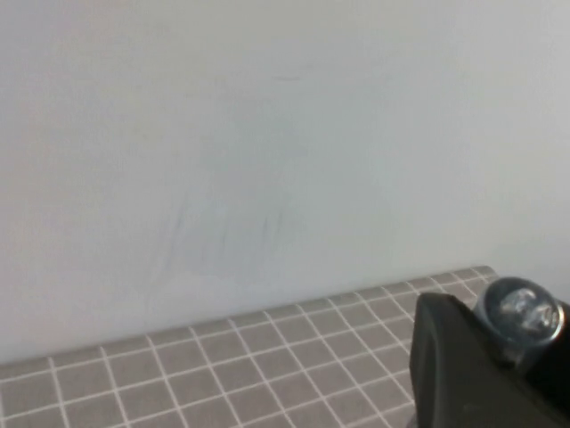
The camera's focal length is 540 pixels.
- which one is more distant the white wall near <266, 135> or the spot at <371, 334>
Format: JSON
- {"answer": "spot at <371, 334>"}
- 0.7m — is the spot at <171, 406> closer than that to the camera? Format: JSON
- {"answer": true}
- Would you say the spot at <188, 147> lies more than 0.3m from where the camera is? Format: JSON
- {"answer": true}
